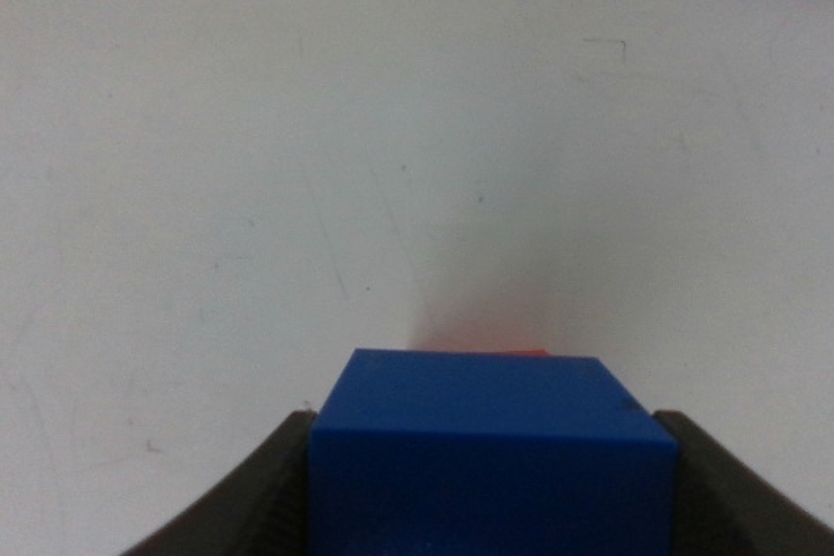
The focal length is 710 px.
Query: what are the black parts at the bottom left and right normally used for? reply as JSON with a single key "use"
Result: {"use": "gripping and holding objects"}
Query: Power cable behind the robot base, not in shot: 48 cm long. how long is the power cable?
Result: 48 cm
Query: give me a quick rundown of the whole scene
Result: A blue block sits between two black gripper fingers at the bottom of the view. Just behind it a bit of something red peeks out, mostly hidden by the block. The rest is a pale, mostly empty surface with scratches and small marks.
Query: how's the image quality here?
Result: Dim, grainy and a bit soft
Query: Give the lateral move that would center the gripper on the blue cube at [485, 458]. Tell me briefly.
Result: 0.1 centimetres right to line up with the blue cube at [485, 458].
